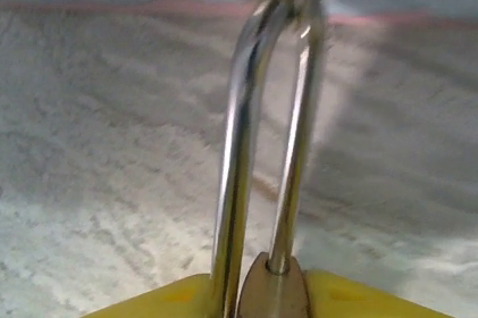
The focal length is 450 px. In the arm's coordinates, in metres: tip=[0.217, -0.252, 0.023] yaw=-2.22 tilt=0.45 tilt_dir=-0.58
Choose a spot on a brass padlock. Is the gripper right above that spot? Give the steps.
Brass padlock: pixel (275, 306)
Going straight down, the gripper lands at: (257, 297)
Offset right in the image ~ 0.003 m
Offset up in the image ~ 0.004 m
Image right, in the arm's axes = (cos(yaw), sin(yaw)) = (cos(-2.22), sin(-2.22)) = (-0.605, -0.797)
Image up, in the arm's axes = (-sin(yaw), cos(yaw)) = (0.797, -0.605)
Move = offset right * image right + offset up * image up = 0.003 * (-0.605, -0.797) + 0.004 * (0.797, -0.605) = (0.001, -0.005) m
Goal = tip + move = (0.217, -0.252) + (0.001, -0.005) = (0.218, -0.257) m
Length of the move = sqrt(0.001**2 + (-0.005)**2) = 0.005 m
Lined up (within 0.02 m)? 0.005 < 0.02, so yes
